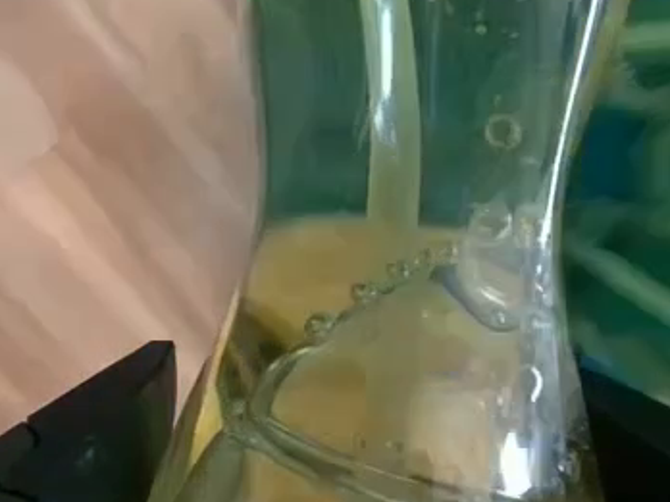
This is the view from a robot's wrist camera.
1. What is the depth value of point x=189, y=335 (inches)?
12.8 inches
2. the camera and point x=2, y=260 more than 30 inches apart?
no
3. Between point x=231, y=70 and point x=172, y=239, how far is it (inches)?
3.5 inches
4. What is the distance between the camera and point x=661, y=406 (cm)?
8.2 centimeters
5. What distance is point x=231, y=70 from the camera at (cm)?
29.2 centimeters
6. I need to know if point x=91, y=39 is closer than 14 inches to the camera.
yes
